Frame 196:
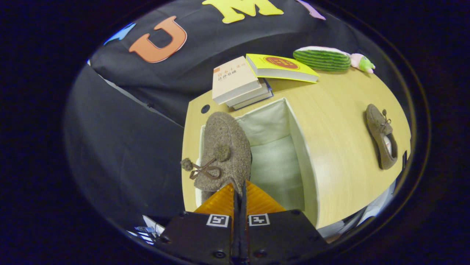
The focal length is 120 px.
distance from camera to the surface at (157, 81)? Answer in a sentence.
The camera depth at the surface at (157, 81) is 0.52 m.
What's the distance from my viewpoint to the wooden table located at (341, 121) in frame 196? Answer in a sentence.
The camera depth at the wooden table located at (341, 121) in frame 196 is 0.27 m.
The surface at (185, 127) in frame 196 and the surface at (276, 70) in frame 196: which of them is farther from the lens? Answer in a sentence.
Between the surface at (276, 70) in frame 196 and the surface at (185, 127) in frame 196, the one that lies farther from the camera is the surface at (185, 127) in frame 196.
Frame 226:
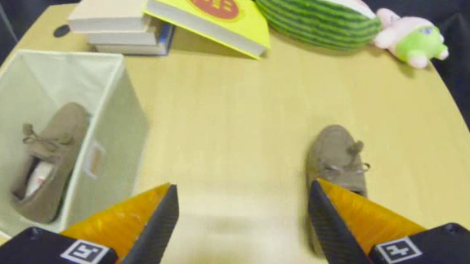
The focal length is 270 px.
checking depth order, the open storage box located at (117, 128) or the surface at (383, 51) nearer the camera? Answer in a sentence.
When the open storage box located at (117, 128) and the surface at (383, 51) are compared by distance to the camera, the closer is the open storage box located at (117, 128).
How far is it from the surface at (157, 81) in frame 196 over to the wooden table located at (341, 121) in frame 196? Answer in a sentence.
A string stretched from the surface at (157, 81) in frame 196 to the wooden table located at (341, 121) in frame 196 would measure 0.90 m.
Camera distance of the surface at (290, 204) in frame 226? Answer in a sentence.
The z-distance from the camera to the surface at (290, 204) in frame 226 is 0.37 m.
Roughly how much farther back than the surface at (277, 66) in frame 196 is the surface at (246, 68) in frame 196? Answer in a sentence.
Along the viewing axis, the surface at (246, 68) in frame 196 lies beyond the surface at (277, 66) in frame 196 by 0.06 m.
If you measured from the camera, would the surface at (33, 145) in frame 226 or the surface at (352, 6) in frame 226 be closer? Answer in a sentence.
When the surface at (33, 145) in frame 226 and the surface at (352, 6) in frame 226 are compared by distance to the camera, the closer is the surface at (33, 145) in frame 226.
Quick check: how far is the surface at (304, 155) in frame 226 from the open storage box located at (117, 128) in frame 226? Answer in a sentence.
From the surface at (304, 155) in frame 226 to the open storage box located at (117, 128) in frame 226 it is 0.28 m.
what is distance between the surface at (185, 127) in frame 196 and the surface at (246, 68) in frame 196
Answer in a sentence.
The surface at (185, 127) in frame 196 and the surface at (246, 68) in frame 196 sit about 0.44 m from each other.
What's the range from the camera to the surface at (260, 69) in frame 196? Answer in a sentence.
In camera coordinates, the surface at (260, 69) in frame 196 has a depth of 0.31 m.
